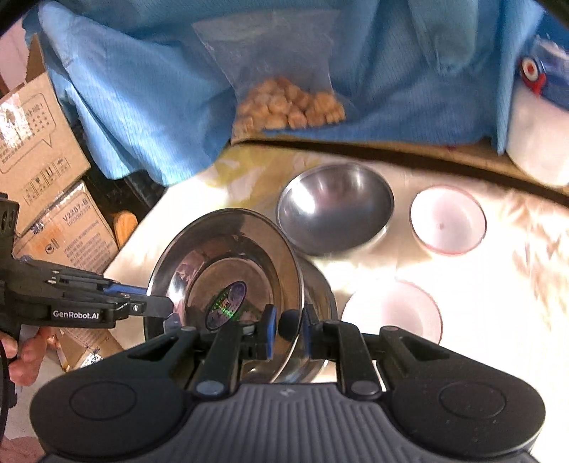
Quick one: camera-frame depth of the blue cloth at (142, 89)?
298 millimeters
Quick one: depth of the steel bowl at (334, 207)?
291 millimeters
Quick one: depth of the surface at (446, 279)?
223 millimeters
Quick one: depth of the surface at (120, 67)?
256 millimeters
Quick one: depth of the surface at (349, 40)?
256 millimeters
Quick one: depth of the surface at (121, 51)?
238 millimeters
